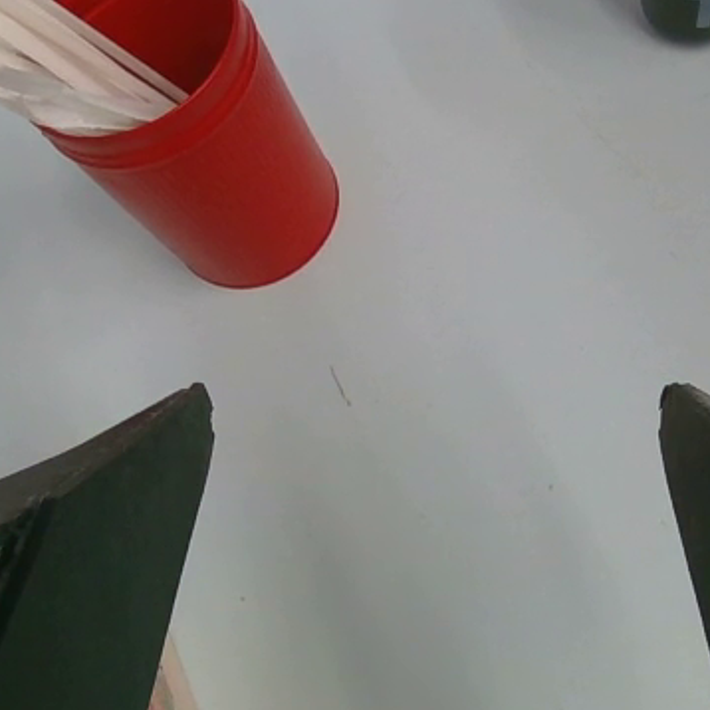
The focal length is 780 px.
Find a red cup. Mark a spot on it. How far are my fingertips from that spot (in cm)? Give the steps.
Where the fingertips would meet: pixel (431, 408), depth: about 14.9 cm
Red cup: pixel (229, 179), depth: about 36.2 cm
Ahead = object depth - fingertip depth = 36.2 - 14.9 = 21.3 cm
Right of the fingertips: about -9.7 cm
Down from the fingertips: about -8.1 cm
Distance = sqrt(ahead^2 + right^2 + down^2) = sqrt(21.3^2 + (-9.7)^2 + (-8.1)^2) = 24.8 cm
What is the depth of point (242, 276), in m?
0.444
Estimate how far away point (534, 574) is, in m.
0.373
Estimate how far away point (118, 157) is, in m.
0.328
